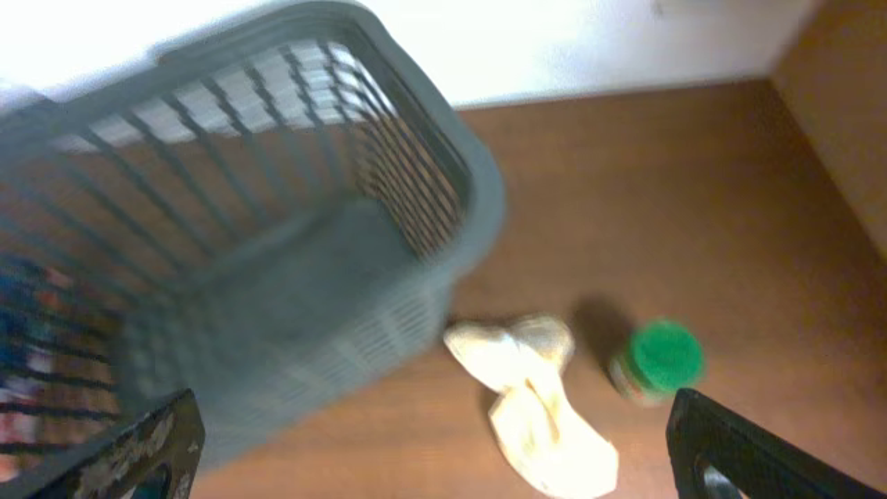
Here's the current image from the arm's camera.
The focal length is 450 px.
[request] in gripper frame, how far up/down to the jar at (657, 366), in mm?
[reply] It's 206 mm down in the gripper's frame.
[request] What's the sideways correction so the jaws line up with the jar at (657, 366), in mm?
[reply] About 204 mm right, I think.
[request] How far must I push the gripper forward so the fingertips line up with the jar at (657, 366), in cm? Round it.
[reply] Roughly 27 cm.
